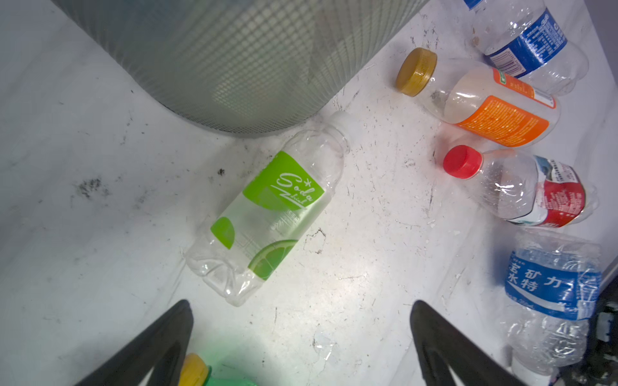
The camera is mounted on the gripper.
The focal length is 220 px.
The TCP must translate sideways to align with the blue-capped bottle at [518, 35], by 0.237 m right.
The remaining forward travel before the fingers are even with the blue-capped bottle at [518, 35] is 0.217 m.
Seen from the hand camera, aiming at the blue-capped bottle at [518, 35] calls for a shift up.
